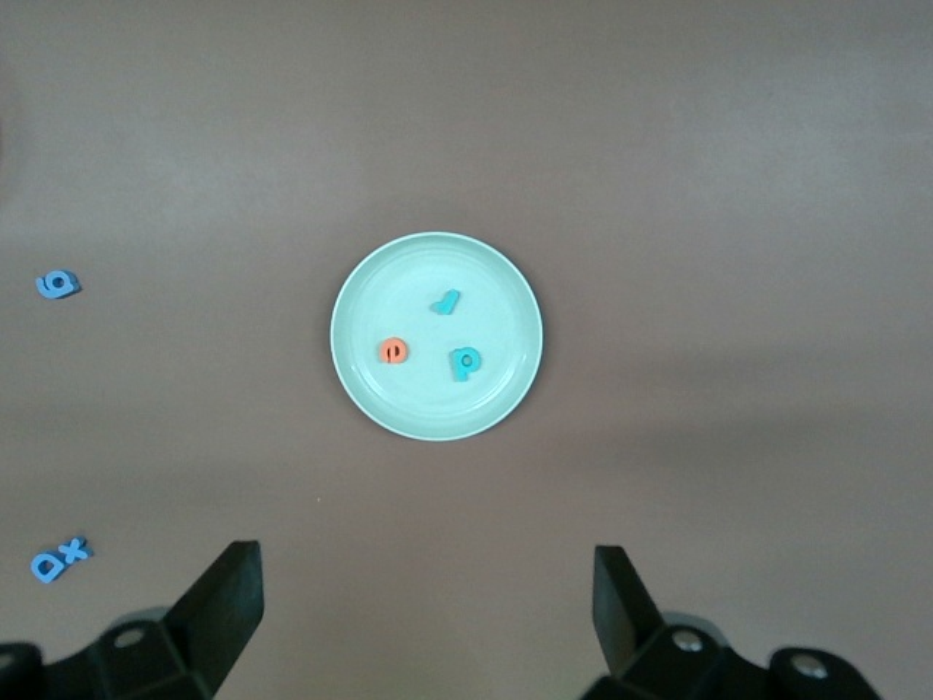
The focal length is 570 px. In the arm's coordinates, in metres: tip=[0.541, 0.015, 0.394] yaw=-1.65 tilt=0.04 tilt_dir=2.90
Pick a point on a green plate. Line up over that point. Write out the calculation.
Green plate: at (363, 395)
Where the gripper would land: (457, 351)
Offset right in the picture ~ -0.092 m
Offset up in the picture ~ -0.042 m
Picture right, in the arm's axes = (cos(yaw), sin(yaw)) = (cos(-1.65), sin(-1.65)) = (-0.079, -0.997)
Picture up, in the arm's axes = (-sin(yaw), cos(yaw)) = (0.997, -0.079)
Move = offset right * picture right + offset up * picture up = -0.092 * (-0.079, -0.997) + (-0.042) * (0.997, -0.079) = (-0.035, 0.095) m
Goal = tip + move = (0.541, 0.015) + (-0.035, 0.095) = (0.506, 0.110) m
Length of the move = sqrt((-0.035)**2 + 0.095**2) = 0.101 m
Lined up before the move (within 0.02 m)? 0.101 >= 0.02, so no
